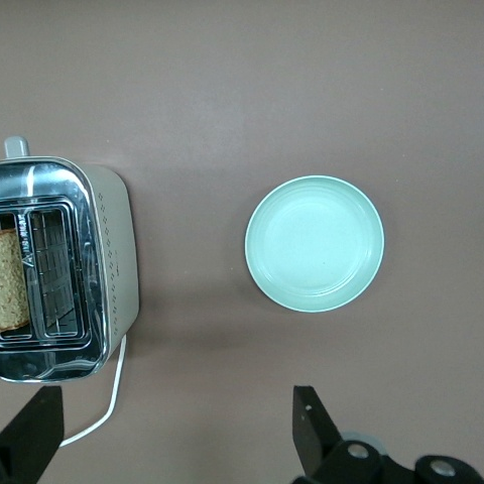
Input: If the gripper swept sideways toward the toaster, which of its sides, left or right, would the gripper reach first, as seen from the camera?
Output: Right.
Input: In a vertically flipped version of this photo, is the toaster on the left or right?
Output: Left.
